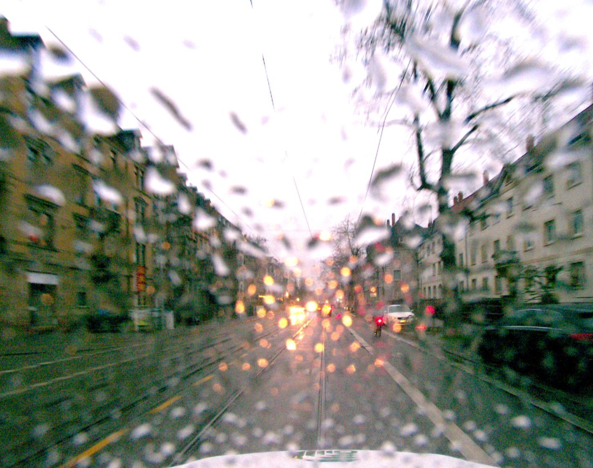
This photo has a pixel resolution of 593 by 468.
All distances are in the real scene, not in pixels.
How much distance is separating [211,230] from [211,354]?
50776mm

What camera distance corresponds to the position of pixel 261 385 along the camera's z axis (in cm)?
758

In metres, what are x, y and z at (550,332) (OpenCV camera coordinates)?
(4.57, 1.72, 6.67)

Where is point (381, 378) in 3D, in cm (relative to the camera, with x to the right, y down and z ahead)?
(177, 295, 781)

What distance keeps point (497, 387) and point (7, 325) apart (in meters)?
24.5

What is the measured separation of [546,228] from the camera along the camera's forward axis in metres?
26.0

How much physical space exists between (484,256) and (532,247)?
28.2 feet

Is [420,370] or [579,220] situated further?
[579,220]

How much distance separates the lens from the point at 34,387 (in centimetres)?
845

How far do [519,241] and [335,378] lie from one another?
88.4 feet

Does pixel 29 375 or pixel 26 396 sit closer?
pixel 26 396

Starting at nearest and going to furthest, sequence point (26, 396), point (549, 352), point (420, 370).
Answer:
point (549, 352) → point (26, 396) → point (420, 370)

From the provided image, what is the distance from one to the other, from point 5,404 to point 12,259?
1865 centimetres

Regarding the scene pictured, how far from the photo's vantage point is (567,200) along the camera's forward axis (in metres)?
23.8

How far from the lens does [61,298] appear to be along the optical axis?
1033 inches

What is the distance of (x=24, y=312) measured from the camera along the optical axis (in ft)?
75.7

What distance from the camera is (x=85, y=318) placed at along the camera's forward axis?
2892 cm

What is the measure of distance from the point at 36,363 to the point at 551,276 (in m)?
28.4

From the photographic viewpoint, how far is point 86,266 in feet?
97.6

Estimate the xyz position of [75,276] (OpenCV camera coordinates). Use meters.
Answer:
(-15.13, 3.05, 28.31)

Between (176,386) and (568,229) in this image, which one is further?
(568,229)

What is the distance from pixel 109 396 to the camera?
283 inches

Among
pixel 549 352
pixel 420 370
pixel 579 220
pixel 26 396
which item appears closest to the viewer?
pixel 549 352
